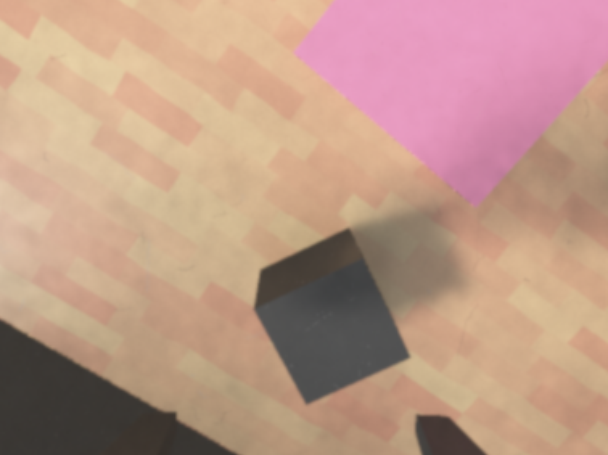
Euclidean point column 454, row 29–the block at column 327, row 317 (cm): 11.8
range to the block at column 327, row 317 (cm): 18.5
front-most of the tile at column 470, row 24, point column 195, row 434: tile at column 470, row 24
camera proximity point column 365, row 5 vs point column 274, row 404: point column 365, row 5
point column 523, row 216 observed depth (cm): 22.2
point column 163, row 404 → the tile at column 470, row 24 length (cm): 20.6
